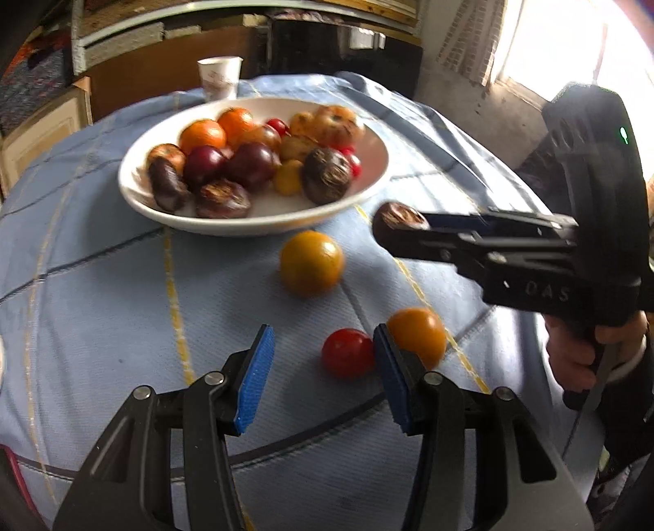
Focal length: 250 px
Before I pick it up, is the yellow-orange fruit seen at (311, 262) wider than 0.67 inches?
yes

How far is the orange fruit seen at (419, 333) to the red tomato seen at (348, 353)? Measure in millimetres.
35 millimetres

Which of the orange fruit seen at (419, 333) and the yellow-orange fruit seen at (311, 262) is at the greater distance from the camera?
the yellow-orange fruit

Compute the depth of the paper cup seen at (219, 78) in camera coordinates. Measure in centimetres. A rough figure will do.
30 centimetres

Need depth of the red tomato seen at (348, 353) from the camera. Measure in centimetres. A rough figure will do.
11 centimetres

